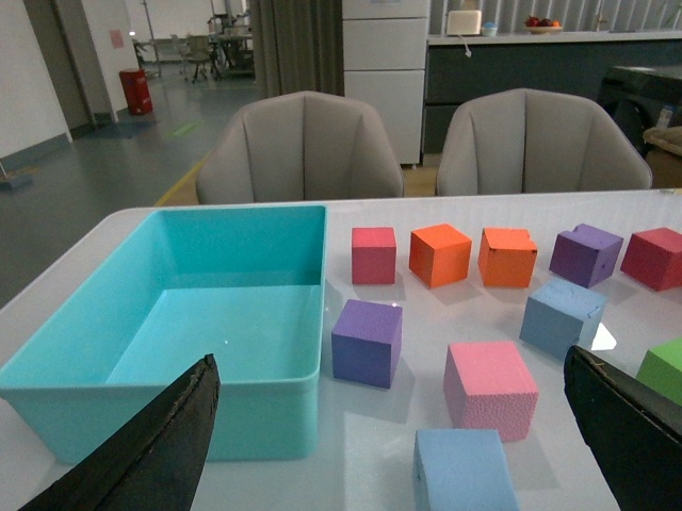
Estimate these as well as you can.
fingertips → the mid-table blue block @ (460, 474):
22.1cm.
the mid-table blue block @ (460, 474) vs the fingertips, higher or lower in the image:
Lower.
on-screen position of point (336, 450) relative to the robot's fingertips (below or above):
Below.
